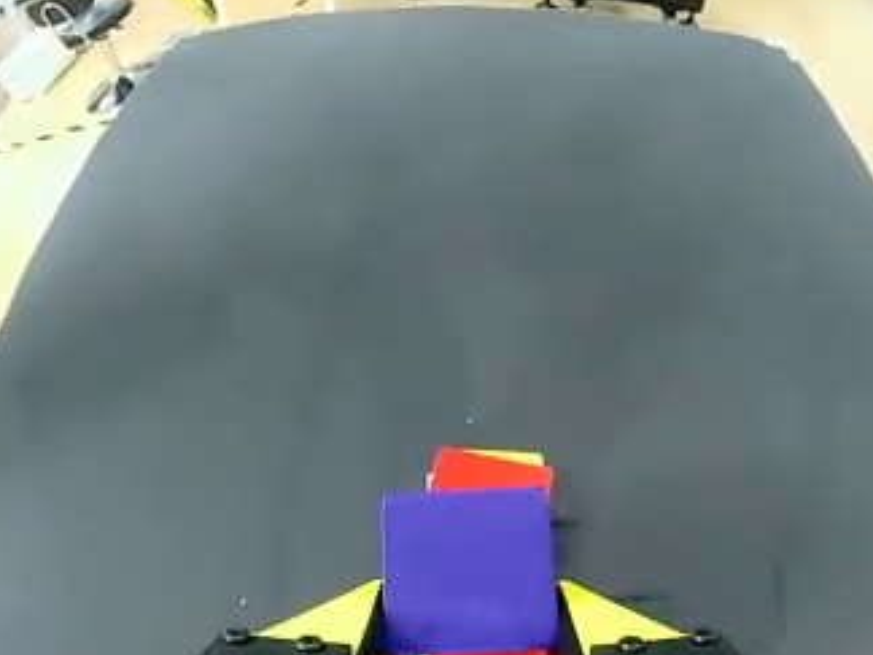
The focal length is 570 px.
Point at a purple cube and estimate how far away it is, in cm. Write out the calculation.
Position in the image: (470, 578)
Edges: (382, 575), (552, 569)
Apparent size = √((552 - 382)² + (575 - 569)²) = 170 px
True size ≈ 2.9 cm
Distance from the camera = focal length × true size / apparent size = 570 × 2.9 / 170 = 9.7 cm
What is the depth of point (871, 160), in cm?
162.6
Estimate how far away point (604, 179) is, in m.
0.36
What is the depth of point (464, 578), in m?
0.09
